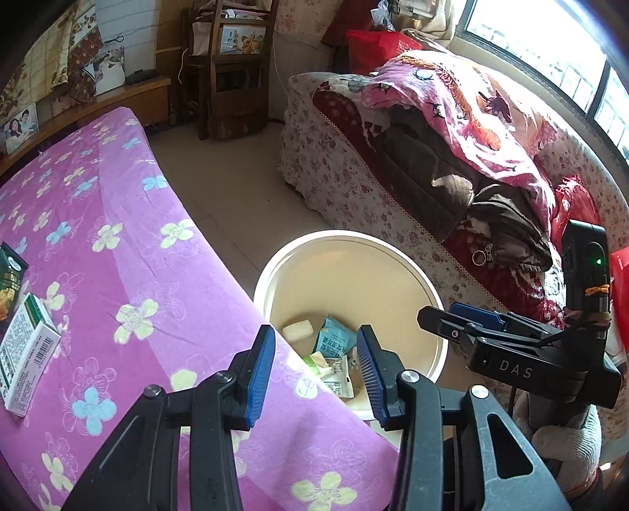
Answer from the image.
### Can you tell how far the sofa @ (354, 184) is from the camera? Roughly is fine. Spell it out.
Sixty-six centimetres.

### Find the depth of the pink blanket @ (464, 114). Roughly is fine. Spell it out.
Forty-three centimetres.

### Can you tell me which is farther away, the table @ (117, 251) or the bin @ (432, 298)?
The bin.

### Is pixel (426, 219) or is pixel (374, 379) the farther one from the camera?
Pixel (426, 219).

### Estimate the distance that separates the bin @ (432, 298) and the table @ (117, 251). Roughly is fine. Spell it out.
Forty centimetres.

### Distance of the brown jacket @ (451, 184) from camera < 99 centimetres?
Yes.

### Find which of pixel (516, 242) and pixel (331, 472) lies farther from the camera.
Pixel (516, 242).

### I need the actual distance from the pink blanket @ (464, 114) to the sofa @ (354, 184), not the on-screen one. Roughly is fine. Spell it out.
Thirty-eight centimetres.

